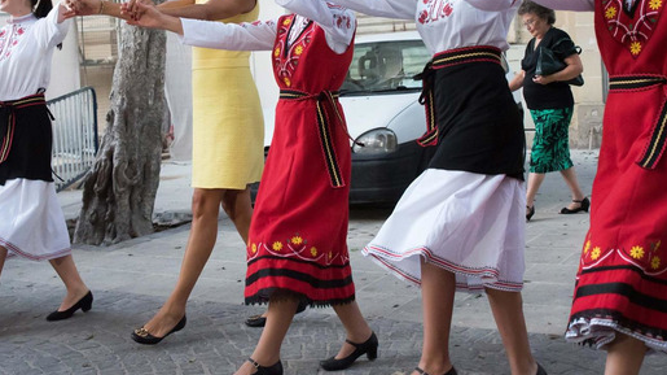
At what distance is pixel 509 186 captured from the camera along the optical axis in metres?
3.73

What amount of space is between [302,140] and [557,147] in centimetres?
481

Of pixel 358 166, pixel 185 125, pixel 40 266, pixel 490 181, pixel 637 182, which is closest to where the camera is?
pixel 637 182

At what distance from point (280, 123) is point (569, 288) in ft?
7.99

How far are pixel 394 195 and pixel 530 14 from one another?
73.0 inches

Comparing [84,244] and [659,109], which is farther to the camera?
[84,244]

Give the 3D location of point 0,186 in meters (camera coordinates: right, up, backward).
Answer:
(-1.73, 0.00, -4.99)

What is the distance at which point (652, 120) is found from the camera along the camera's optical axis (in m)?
3.10

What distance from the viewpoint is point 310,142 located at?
401 cm

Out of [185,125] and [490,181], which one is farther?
[185,125]

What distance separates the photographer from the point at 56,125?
36.8 ft

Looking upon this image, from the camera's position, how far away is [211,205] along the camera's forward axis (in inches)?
188

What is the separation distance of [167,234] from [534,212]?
3.24m

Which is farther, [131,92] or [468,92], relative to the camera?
[131,92]

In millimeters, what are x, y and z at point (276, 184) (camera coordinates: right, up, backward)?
(-234, 11, -4022)

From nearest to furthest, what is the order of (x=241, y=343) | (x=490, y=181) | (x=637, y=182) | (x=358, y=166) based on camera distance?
(x=637, y=182)
(x=490, y=181)
(x=241, y=343)
(x=358, y=166)

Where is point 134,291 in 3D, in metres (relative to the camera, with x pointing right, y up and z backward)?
(-1.26, -0.66, -6.14)

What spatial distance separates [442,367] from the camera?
3.78m

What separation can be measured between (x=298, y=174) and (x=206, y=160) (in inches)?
36.6

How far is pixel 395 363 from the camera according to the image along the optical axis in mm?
4365

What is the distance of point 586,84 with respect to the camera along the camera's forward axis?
1498 cm

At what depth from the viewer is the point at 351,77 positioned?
30.6 ft

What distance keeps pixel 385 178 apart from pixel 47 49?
4096mm
